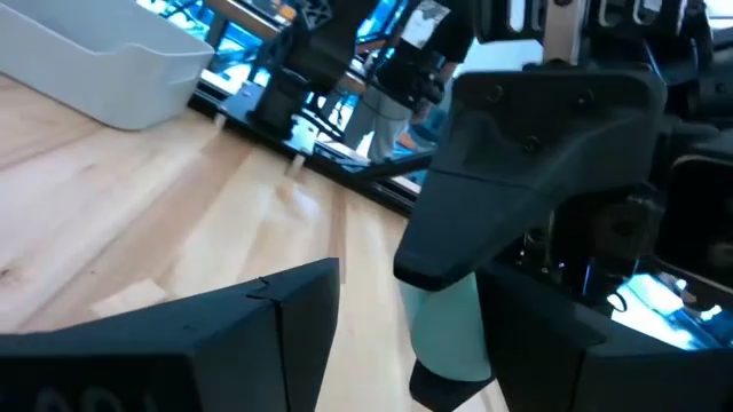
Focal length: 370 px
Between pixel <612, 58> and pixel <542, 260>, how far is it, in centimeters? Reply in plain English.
approx 7.2 centimeters
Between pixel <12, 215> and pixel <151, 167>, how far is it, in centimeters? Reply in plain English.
approx 11.5 centimeters
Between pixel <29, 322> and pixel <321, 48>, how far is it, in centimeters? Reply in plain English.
approx 36.5 centimeters
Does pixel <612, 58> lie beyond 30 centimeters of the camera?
no
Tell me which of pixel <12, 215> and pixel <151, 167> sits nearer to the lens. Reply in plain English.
Looks like pixel <12, 215>.
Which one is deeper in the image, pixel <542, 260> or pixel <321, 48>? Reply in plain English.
Pixel <321, 48> lies farther out.
